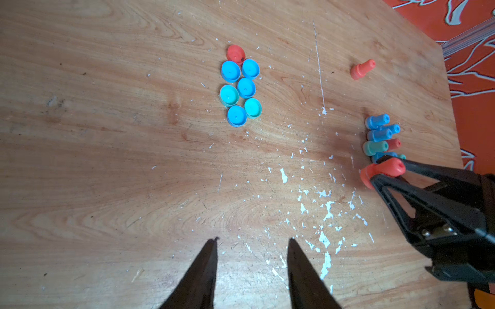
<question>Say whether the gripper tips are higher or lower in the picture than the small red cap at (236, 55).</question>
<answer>In the picture, the gripper tips appear lower than the small red cap at (236, 55).</answer>
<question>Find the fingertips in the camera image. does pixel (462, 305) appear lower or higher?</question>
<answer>Pixel (462, 305) is lower in the camera image.</answer>
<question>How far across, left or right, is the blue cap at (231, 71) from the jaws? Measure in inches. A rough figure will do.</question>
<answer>The sideways correction needed to align the end effector with the blue cap at (231, 71) is 1 inch left.</answer>
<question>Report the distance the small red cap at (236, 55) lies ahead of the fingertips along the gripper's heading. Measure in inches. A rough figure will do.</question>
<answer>Moving straight along its axis, the tool tip reaches the level of the small red cap at (236, 55) after 9 inches.</answer>
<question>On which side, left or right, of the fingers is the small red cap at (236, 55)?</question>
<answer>The side of the gripper that the small red cap at (236, 55) is on is the left.</answer>
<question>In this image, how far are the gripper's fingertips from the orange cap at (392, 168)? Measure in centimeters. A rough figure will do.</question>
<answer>The orange cap at (392, 168) sits 18 centimeters from the gripper's fingertips.</answer>
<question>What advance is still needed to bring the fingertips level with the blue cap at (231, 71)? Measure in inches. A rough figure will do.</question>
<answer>Ignoring sideways offset, the blue cap at (231, 71) is ahead of the fingertips along the gripper's axis by 8 inches.</answer>
